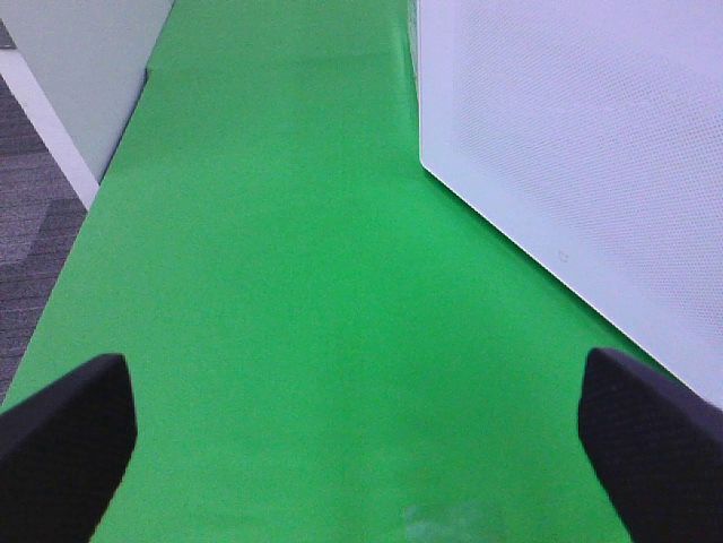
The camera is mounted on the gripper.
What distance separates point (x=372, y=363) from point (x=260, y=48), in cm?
Approximately 55.2cm.
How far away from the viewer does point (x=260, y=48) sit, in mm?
Approximately 803mm.
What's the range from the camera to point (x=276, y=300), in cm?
Approximately 47.9cm.
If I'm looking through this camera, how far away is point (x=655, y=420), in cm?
Approximately 9.6cm.
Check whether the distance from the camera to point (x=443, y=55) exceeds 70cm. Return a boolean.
False
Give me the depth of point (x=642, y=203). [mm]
Approximately 338mm.
